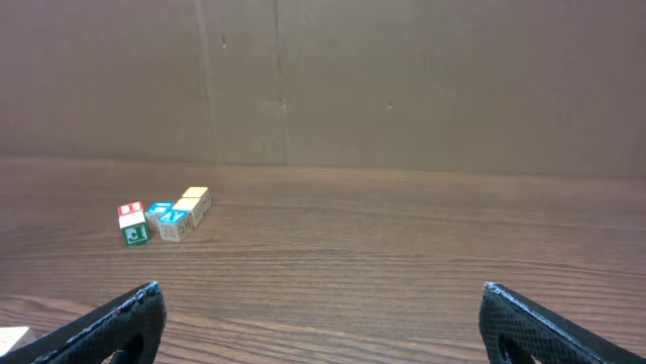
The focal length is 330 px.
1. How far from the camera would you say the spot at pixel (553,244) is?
0.409 m.
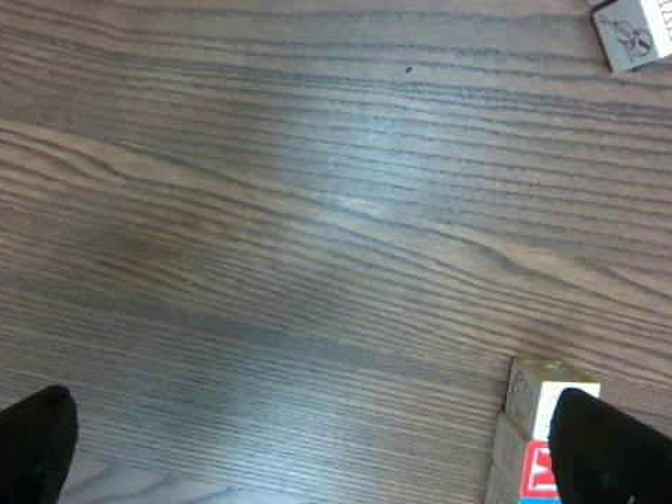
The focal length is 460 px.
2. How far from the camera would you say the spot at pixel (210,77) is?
0.206 m.
